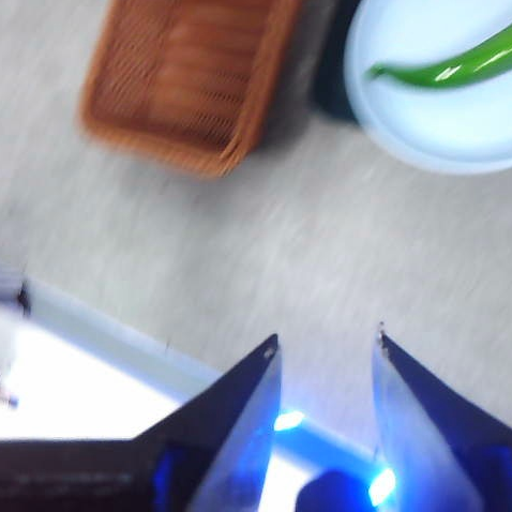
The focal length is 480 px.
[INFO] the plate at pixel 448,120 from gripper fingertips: 28.9 cm
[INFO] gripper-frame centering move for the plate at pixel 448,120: 9.4 cm right / 3.3 cm up
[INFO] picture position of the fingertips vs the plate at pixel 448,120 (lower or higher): lower
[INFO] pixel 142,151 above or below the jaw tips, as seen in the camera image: above
